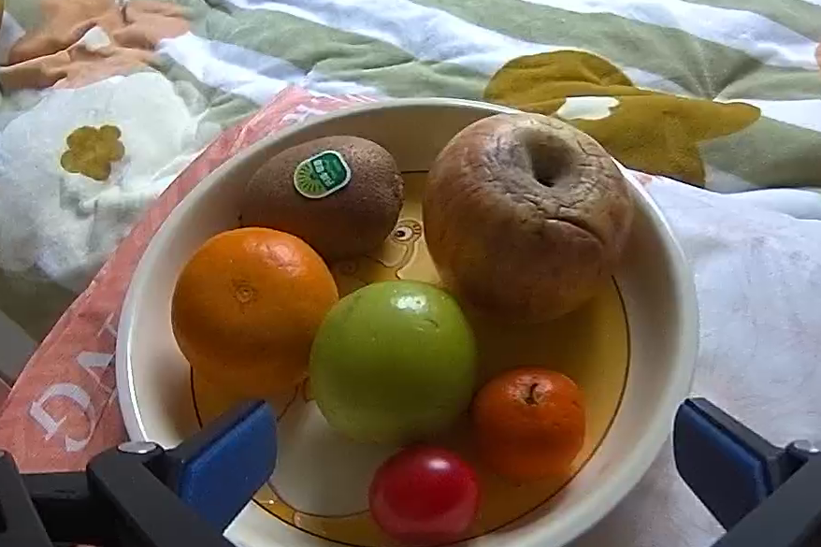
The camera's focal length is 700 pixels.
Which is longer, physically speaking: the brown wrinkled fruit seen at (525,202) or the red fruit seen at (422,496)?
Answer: The brown wrinkled fruit
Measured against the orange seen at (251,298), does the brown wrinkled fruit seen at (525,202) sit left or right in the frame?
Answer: Right
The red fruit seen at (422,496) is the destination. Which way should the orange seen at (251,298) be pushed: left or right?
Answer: Right
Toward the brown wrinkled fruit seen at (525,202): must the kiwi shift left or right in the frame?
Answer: Right
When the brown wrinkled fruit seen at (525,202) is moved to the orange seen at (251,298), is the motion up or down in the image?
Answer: Down
